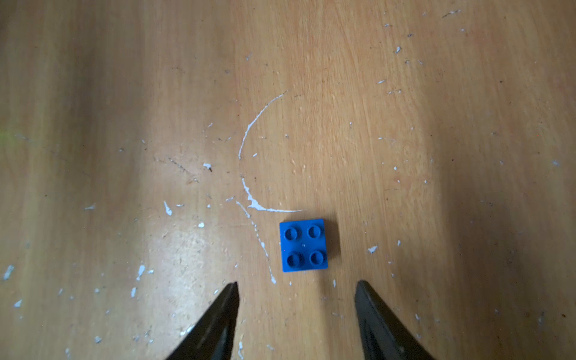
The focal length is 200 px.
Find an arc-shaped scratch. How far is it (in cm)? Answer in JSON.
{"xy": [249, 127], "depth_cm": 17.2}
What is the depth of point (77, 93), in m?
0.182
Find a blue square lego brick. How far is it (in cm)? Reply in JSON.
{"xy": [303, 245], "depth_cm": 13.8}
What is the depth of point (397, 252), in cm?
15.4
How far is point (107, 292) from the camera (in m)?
0.156
